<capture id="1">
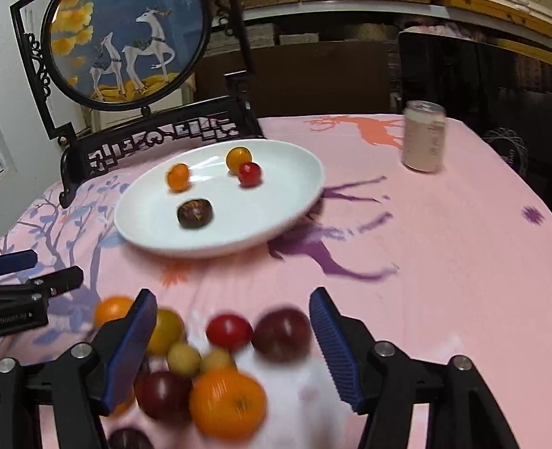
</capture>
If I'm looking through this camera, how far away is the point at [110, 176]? About 0.462m
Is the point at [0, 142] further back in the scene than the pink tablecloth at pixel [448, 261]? Yes
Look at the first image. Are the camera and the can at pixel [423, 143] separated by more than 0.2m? Yes
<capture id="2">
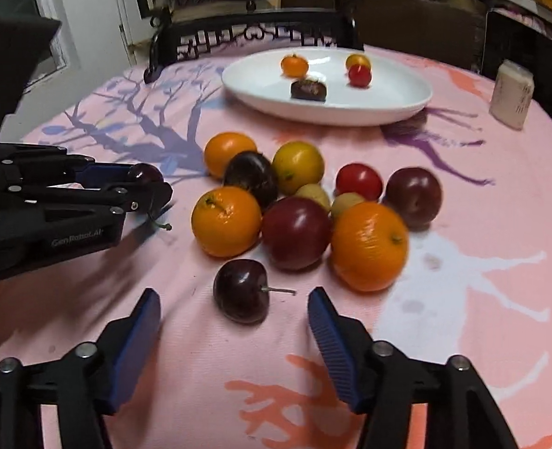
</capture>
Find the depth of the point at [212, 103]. About 0.315m
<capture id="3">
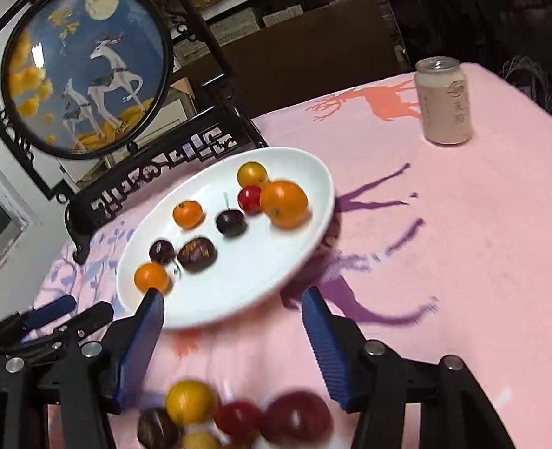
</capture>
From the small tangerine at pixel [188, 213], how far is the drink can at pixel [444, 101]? About 0.322m
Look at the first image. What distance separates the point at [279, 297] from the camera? About 0.230m
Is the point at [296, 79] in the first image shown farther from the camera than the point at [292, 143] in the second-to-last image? Yes
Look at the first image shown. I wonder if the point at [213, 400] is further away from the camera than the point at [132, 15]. No
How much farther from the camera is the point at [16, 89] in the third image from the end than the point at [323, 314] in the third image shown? 0.688m
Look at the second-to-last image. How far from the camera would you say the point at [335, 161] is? About 0.230m
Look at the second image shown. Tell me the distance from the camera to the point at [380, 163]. About 0.230m
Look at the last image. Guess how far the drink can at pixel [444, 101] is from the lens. About 0.244m
